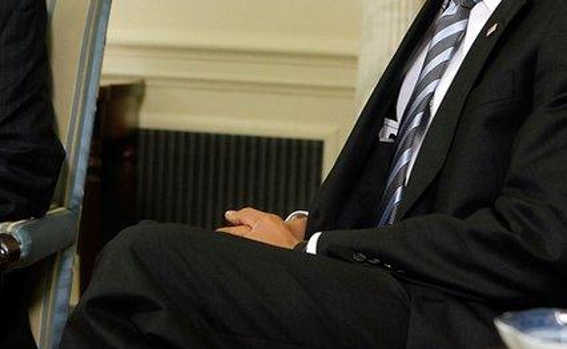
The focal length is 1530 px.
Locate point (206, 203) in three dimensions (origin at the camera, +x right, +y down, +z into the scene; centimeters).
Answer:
(-21, 8, 428)

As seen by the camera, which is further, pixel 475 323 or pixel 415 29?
pixel 415 29

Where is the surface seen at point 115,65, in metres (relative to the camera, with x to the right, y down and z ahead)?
(-0.48, -0.31, 4.32)

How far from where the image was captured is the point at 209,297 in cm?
190

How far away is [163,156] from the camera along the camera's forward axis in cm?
429

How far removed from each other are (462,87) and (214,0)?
7.23 ft

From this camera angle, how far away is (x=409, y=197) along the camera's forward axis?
83.0 inches

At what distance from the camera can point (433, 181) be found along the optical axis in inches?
82.7

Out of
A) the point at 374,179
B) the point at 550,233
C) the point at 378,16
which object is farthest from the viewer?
the point at 378,16

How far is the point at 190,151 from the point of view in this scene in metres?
4.27

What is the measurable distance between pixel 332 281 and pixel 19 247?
2.13 feet

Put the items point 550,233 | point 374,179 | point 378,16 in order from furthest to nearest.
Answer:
point 378,16 → point 374,179 → point 550,233

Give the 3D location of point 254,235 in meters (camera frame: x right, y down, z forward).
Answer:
(-0.04, 0.09, 2.25)

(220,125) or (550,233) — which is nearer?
(550,233)

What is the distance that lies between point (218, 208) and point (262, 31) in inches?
20.1

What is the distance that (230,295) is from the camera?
1.91 metres

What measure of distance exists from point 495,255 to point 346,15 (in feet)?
7.48

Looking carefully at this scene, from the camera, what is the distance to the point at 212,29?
14.0 feet

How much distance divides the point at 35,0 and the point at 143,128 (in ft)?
5.26

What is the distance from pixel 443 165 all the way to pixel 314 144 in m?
2.13

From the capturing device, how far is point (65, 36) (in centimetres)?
277

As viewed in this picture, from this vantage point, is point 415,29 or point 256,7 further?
point 256,7

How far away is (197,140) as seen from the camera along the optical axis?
427cm
